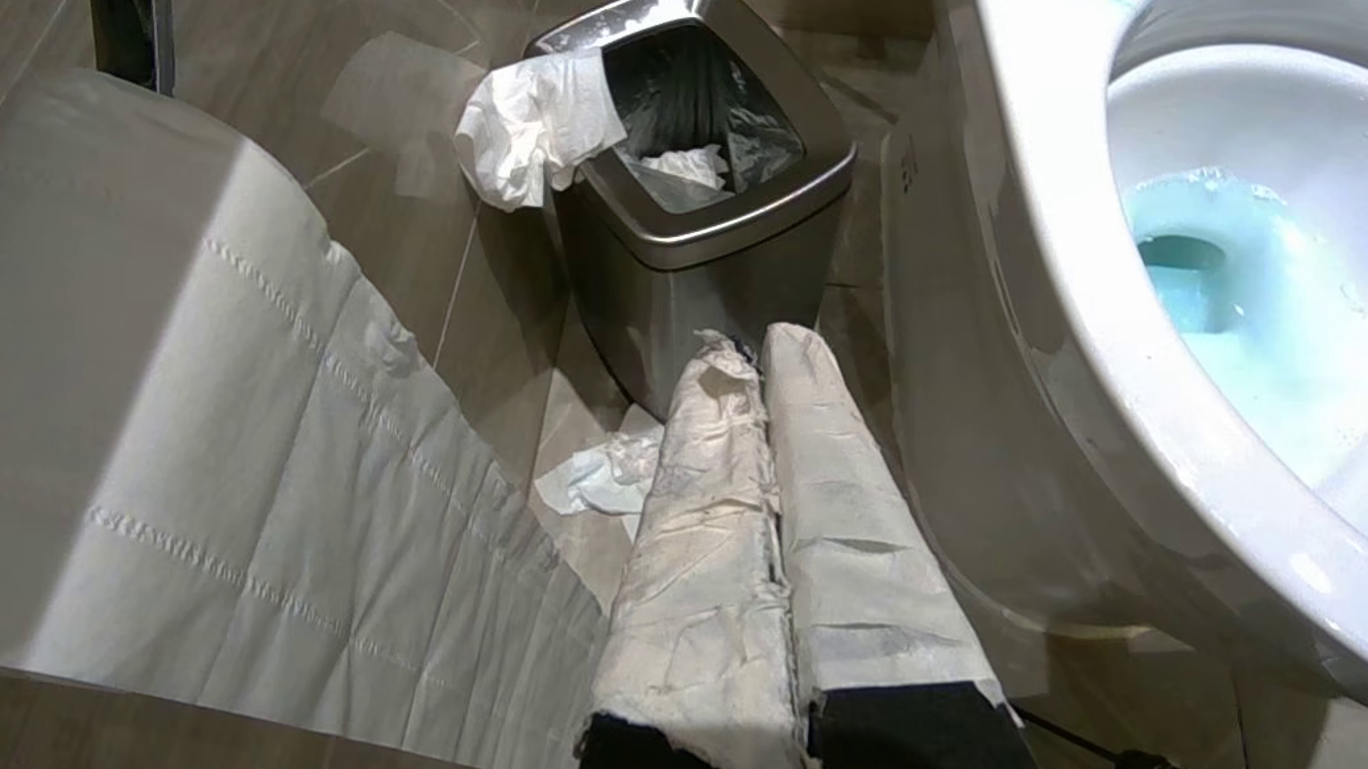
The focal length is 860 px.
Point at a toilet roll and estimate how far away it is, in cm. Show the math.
Pixel: (178, 504)
Opposite edges: (176, 699), (284, 170)
Size in pixels = √((284 − 176)² + (699 − 170)²) = 540 px
Actual size ≈ 10.5 cm
Distance = focal length × actual size ÷ size in pixels = 860 × 10.5 ÷ 540 = 16.7 cm
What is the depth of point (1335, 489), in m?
0.47
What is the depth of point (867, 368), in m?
0.82
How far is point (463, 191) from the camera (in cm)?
54.2
